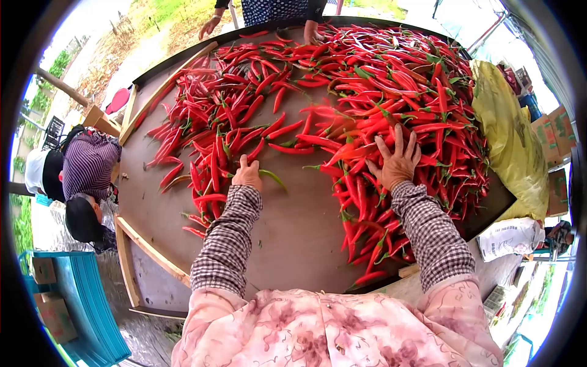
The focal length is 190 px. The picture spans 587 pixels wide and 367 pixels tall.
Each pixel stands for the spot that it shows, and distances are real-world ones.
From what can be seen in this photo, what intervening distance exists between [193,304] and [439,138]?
626 millimetres

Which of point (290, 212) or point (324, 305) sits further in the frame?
point (290, 212)

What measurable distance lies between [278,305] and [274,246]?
25.3cm

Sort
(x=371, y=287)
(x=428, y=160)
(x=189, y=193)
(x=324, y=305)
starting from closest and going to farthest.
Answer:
(x=324, y=305)
(x=428, y=160)
(x=371, y=287)
(x=189, y=193)

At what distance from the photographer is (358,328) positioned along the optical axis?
17.0 centimetres

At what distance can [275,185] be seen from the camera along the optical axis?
20.97 inches

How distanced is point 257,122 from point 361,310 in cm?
56.7

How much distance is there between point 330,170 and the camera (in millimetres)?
503

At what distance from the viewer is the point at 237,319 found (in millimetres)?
201

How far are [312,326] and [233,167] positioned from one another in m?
0.47

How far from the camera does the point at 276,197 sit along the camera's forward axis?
20.84 inches

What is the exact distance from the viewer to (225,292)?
0.23 m

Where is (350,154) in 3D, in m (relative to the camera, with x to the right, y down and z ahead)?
(0.129, -0.086, 0.434)

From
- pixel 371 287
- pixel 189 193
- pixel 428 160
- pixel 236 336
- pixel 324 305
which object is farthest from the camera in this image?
pixel 189 193

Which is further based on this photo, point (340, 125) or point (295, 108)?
point (295, 108)

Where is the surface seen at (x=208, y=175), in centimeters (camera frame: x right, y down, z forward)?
(-26.8, -4.6, 52.5)

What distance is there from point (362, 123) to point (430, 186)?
24.9 centimetres

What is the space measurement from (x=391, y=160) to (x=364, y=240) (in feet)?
0.76

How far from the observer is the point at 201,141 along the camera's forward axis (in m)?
0.56

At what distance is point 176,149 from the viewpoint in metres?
0.56

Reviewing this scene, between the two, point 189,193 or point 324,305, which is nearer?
point 324,305

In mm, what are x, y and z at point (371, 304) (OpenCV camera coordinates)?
(110, 167, 222)

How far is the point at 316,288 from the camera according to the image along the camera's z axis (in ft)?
1.65
